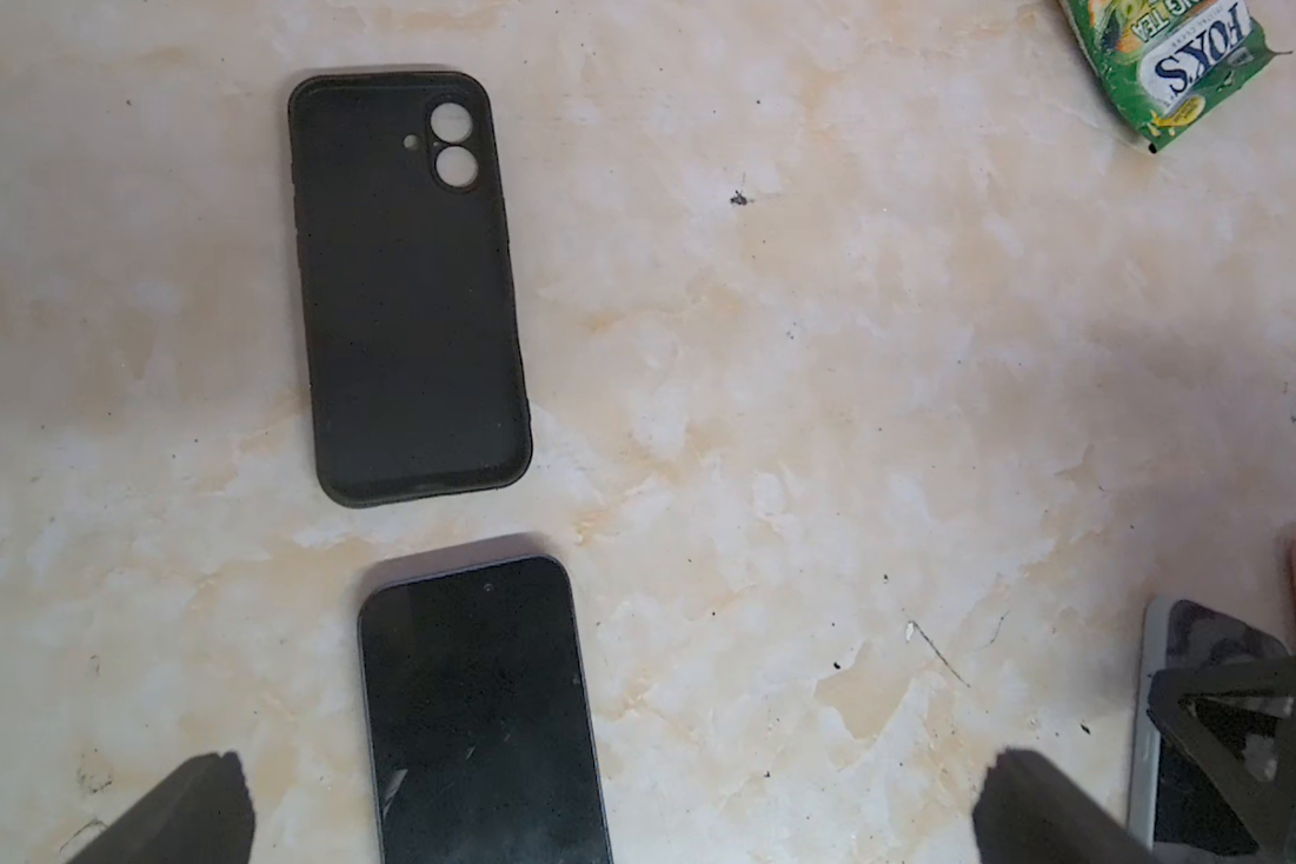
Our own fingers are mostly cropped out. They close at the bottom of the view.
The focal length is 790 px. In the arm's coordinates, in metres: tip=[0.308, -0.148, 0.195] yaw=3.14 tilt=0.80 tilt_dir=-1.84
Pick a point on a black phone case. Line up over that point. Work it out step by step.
Black phone case: pixel (403, 241)
Spot straight below the gripper: (456, 686)
Gap right in the image: about -0.027 m
Gap up in the image: about 0.144 m
Image right, in the arm's axes = (cos(yaw), sin(yaw)) = (cos(3.14), sin(3.14)) = (-1.000, 0.002)
Image up, in the arm's axes = (-sin(yaw), cos(yaw)) = (-0.002, -1.000)
Move = gap right * image right + gap up * image up = -0.027 * (-1.000, 0.002) + 0.144 * (-0.002, -1.000) = (0.027, -0.144) m
Target = tip + move = (0.308, -0.148) + (0.027, -0.144) = (0.335, -0.292) m
Length of the move = sqrt(0.027^2 + (-0.144)^2) = 0.147 m
Lined up to begin with (within 0.02 m)? 0.147 >= 0.02, so no
